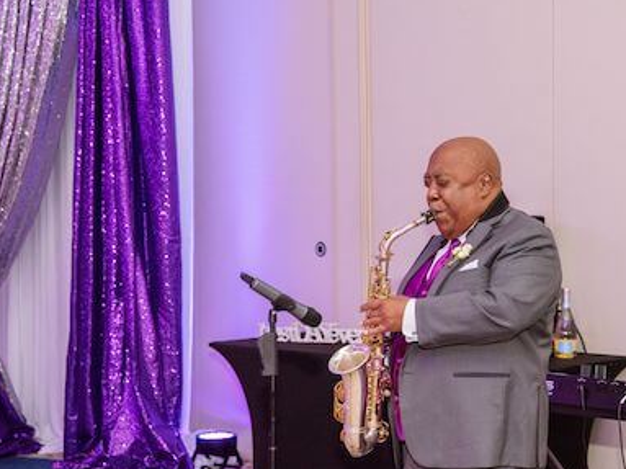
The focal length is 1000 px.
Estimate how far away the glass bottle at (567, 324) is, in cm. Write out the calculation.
Edges: (566, 288), (565, 359)
True span across the line of sight ≈ 31.2 cm
Apparent span = √((566 − 565)² + (359 − 288)²) = 71 px
Depth = focal length × true span ÷ apparent span = 1000 × 31.2 ÷ 71 = 439.4 cm
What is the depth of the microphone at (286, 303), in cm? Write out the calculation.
Edges: (239, 277), (322, 322)
True span across the line of sight ≈ 27.7 cm
Apparent span = √((322 − 239)² + (322 − 277)²) = 94 px
Depth = focal length × true span ÷ apparent span = 1000 × 27.7 ÷ 94 = 294.7 cm
